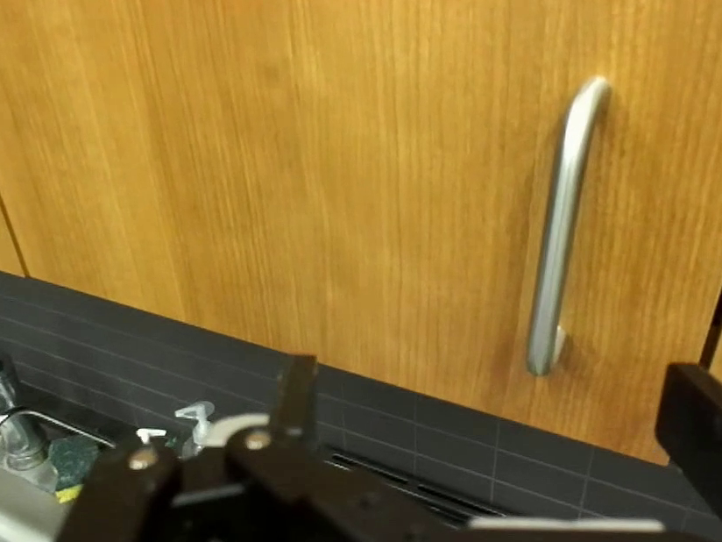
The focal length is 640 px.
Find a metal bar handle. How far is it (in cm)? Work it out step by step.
Position in the image: (559, 229)
Opposite edges: (534, 375), (590, 79)
Span in the image = √((590 − 534)² + (375 − 79)²) = 301 px
True span ≈ 9.7 cm
Depth = focal length × true span / span in the image = 640 × 9.7 / 301 = 20.6 cm
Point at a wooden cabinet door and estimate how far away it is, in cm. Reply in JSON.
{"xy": [340, 176], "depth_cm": 25.7}
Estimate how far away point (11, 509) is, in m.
1.003
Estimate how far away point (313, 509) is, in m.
0.090
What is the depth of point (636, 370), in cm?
24.0
